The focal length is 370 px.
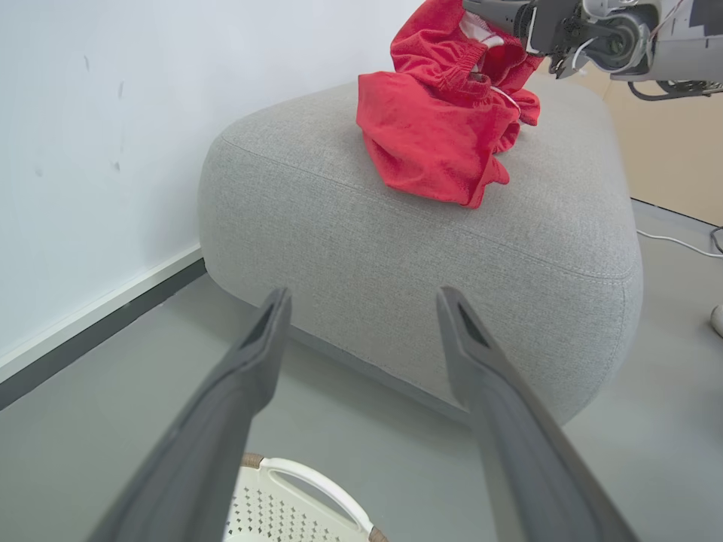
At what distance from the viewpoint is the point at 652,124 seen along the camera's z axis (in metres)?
1.17

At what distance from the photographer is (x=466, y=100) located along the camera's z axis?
14.15 inches

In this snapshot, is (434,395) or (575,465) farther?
(434,395)

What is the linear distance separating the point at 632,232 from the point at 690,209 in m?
1.21

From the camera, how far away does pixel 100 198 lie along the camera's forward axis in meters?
0.47

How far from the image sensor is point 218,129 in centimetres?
60.5

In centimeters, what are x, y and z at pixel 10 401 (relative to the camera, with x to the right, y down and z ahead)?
(-45.4, 16.8, 43.9)

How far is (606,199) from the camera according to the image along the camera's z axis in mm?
412

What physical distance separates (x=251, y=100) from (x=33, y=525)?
66.3 centimetres

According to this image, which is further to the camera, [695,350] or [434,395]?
[695,350]

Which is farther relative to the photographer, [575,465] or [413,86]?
[413,86]

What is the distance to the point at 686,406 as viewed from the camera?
2.025ft

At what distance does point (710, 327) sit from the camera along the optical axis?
801 mm

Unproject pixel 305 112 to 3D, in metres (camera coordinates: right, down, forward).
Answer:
(-0.073, -0.208, 0.483)

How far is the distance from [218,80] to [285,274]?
13.76 inches

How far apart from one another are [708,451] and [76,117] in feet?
3.36

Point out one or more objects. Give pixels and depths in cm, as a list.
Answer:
- wall [28,150]: 37.8 cm

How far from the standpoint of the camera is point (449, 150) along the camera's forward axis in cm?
33.1
